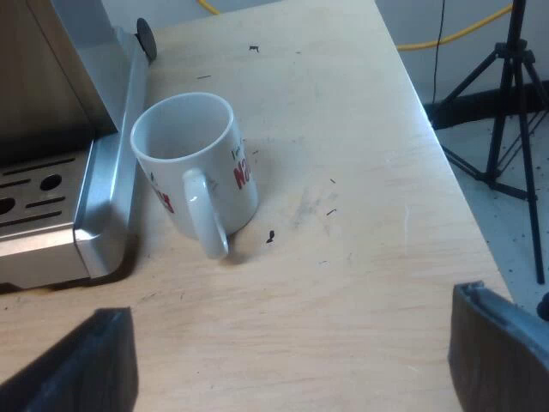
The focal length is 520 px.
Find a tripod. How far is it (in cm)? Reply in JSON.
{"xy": [513, 51], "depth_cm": 107.4}
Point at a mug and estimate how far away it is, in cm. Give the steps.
Pixel: (187, 145)
Endpoints: (167, 98), (234, 232)
Apparent span = sqrt((234 - 167)**2 + (232 - 98)**2) = 150 px
Real span ~ 12.2 cm
Distance = focal length * real span / apparent span = 520 * 12.2 / 150 = 42.3 cm
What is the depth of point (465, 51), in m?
1.187
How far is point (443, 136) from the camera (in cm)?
148.9
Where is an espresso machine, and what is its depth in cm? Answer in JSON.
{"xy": [73, 70], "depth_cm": 43.5}
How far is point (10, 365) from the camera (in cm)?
39.7
